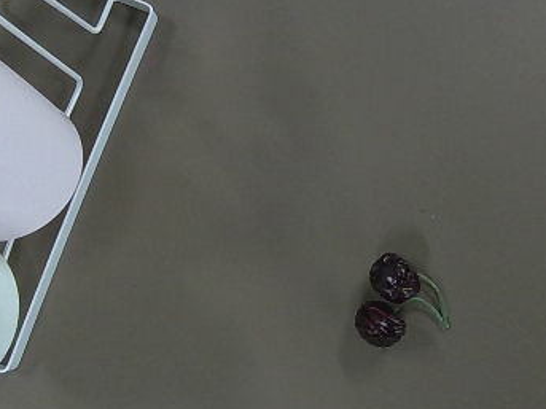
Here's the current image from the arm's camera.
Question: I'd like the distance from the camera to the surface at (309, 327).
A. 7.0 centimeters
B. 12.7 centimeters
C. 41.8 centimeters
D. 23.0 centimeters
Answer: C

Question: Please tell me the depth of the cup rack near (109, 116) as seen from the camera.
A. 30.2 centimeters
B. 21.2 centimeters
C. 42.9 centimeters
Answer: C

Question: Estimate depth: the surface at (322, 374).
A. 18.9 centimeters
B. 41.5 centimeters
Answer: B

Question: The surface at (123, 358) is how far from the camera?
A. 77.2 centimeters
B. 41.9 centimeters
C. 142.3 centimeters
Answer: B

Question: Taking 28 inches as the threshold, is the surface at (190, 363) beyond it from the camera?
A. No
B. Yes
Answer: A

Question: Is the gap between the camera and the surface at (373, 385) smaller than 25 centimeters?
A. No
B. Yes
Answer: A

